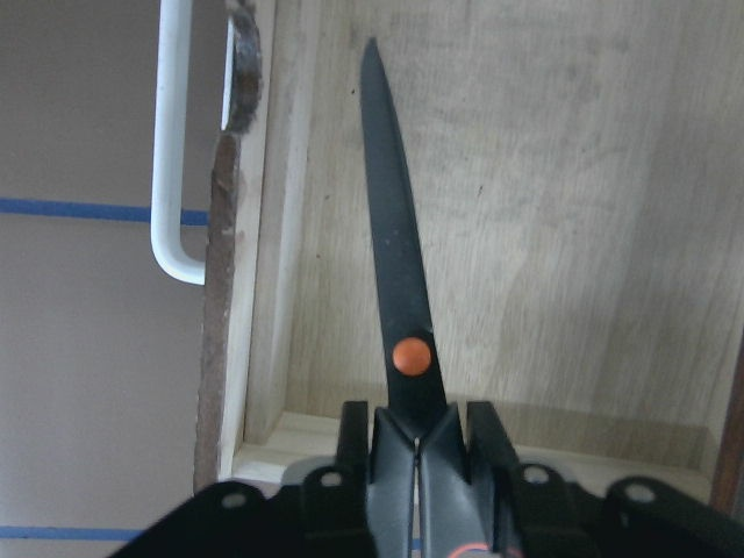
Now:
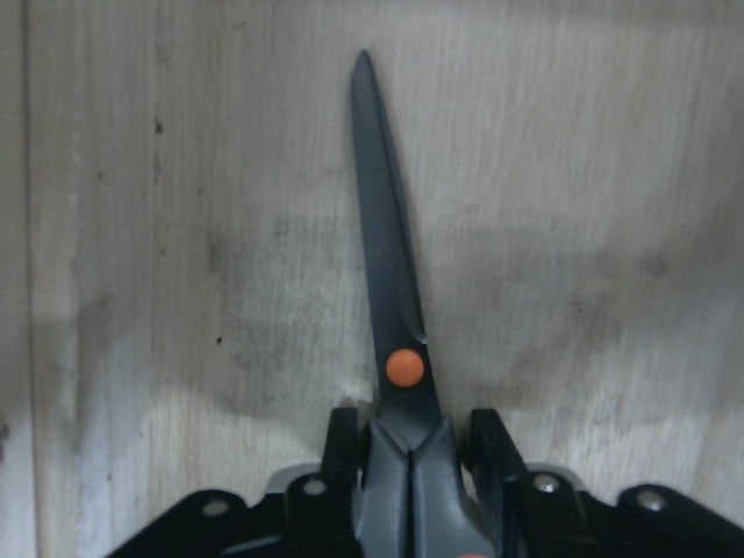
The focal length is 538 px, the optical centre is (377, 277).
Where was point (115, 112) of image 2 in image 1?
out of view
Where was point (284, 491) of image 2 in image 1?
on the gripper
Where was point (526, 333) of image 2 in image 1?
[540, 90]
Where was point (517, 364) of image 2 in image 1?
[534, 111]
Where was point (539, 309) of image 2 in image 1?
[549, 75]
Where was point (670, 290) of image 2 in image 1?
[631, 64]
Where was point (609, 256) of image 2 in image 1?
[593, 41]
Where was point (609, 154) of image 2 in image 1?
out of view
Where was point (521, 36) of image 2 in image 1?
out of view
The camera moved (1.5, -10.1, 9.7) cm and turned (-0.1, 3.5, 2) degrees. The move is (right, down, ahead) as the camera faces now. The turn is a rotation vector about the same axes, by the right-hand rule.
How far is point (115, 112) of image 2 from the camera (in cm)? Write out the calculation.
Same point in image 1: out of view, so can't triangulate
Estimated depth ≈ 11.5 cm
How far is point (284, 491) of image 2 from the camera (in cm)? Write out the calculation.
Same point in image 1: it moves with the camera, so can't triangulate
Estimated depth ≈ 11.8 cm
